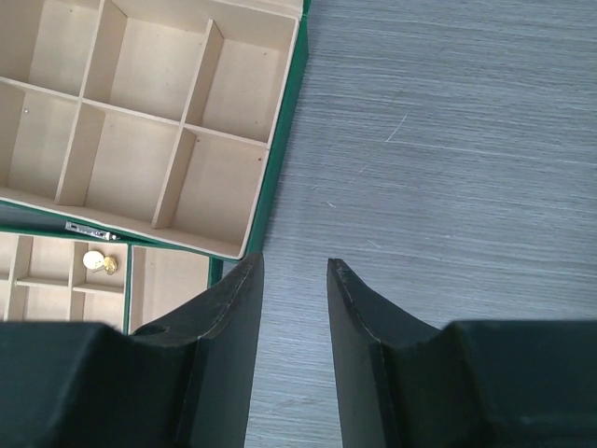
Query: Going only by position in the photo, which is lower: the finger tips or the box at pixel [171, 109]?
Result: In the photo, the finger tips appear lower than the box at pixel [171, 109].
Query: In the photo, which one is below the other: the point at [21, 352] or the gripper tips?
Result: The point at [21, 352] appears below the gripper tips in the photo.
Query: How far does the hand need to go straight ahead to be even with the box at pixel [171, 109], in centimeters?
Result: Along where the gripper points, the separation between its tips and the box at pixel [171, 109] is 18 centimeters.
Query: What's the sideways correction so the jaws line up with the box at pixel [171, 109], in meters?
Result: Compared with the fingertips, the box at pixel [171, 109] sits off to the side by 0.10 meters to the left.
